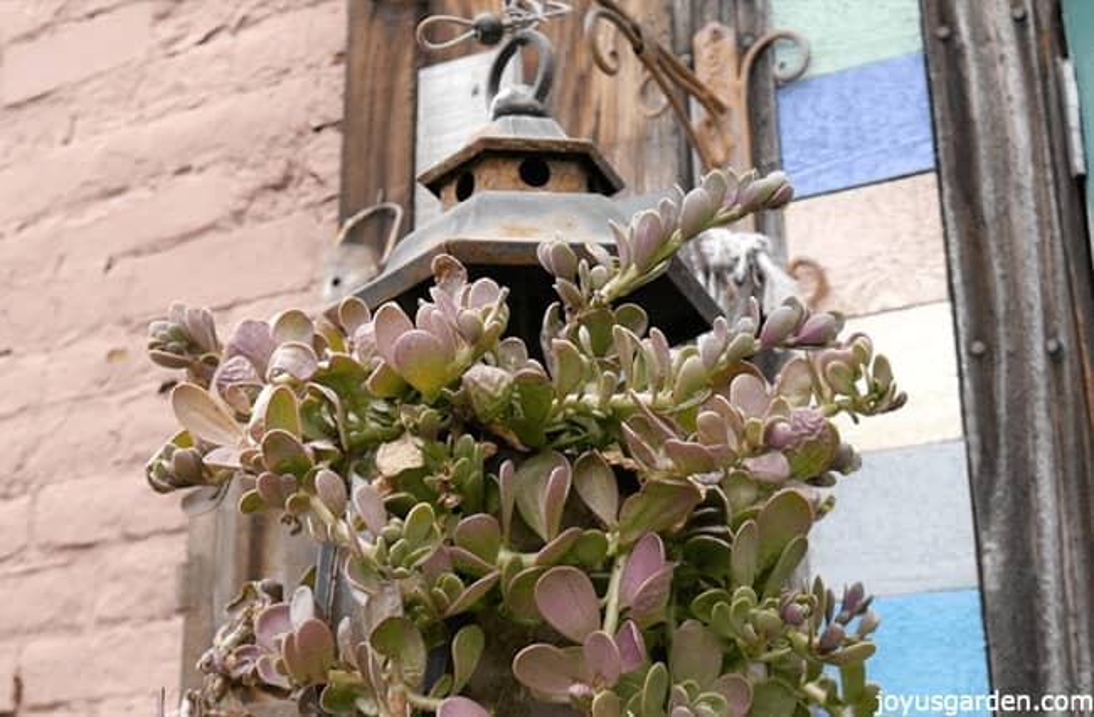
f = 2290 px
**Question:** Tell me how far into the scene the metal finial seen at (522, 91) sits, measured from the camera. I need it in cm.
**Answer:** about 134.1 centimeters

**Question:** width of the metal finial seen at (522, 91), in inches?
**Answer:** about 1.5 inches

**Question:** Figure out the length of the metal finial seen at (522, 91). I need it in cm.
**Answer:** about 5.3 centimeters

